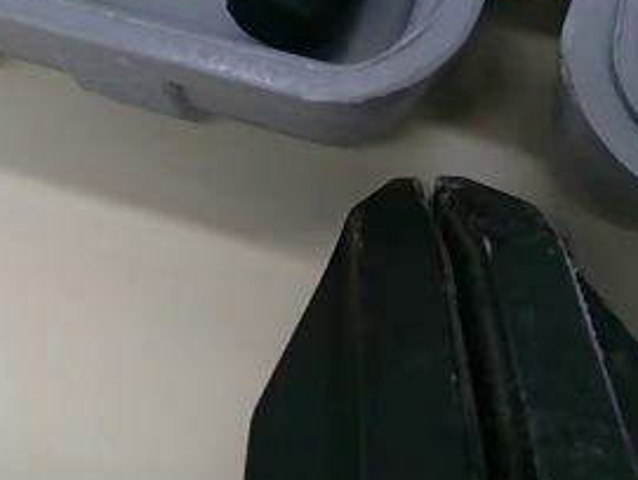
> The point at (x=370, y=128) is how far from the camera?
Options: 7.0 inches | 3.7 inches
3.7 inches
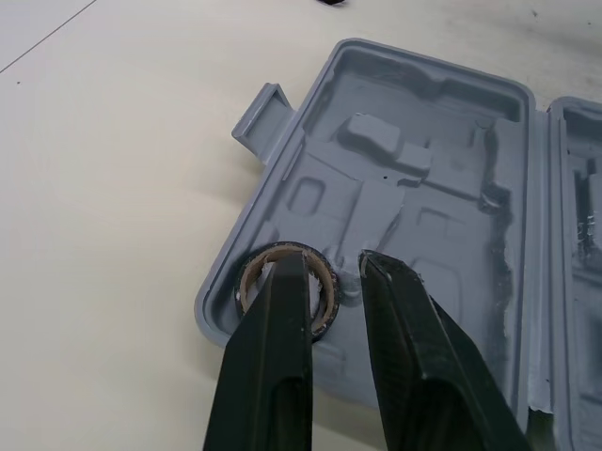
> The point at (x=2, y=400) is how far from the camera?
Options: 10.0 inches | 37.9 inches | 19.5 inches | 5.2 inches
5.2 inches
